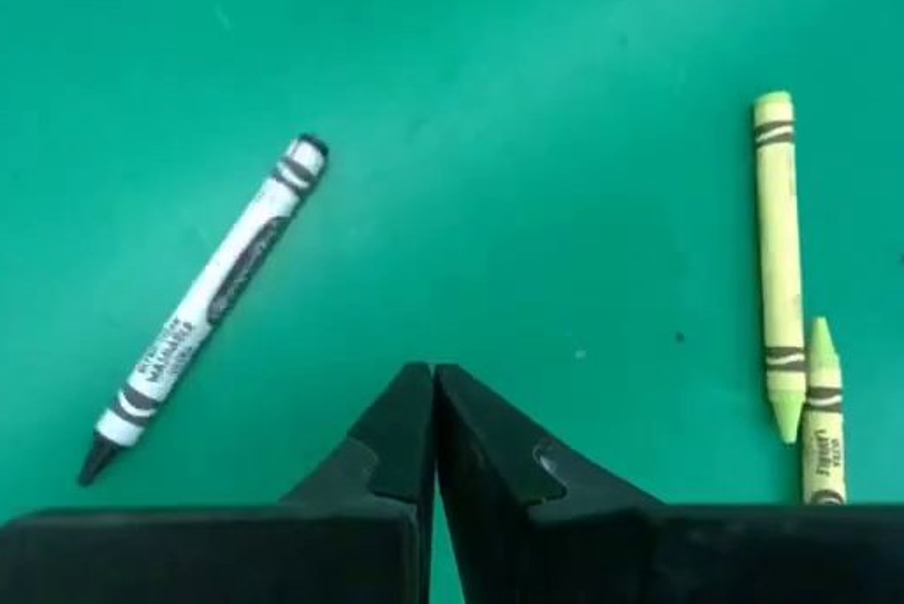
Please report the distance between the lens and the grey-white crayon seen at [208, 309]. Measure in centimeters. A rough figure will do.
13 cm
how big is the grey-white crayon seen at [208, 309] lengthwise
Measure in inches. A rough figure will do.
4 in
